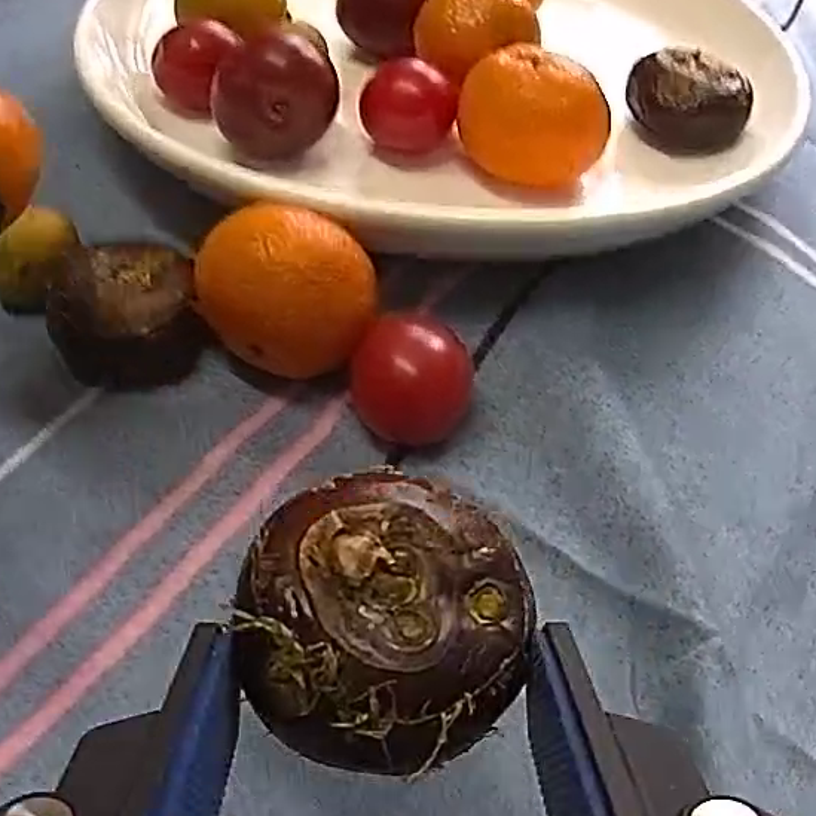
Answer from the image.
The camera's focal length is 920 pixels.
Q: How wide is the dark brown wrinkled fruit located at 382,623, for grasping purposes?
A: 39 millimetres.
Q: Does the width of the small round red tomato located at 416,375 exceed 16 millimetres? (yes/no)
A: Yes.
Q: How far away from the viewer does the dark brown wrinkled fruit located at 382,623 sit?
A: 113 millimetres.
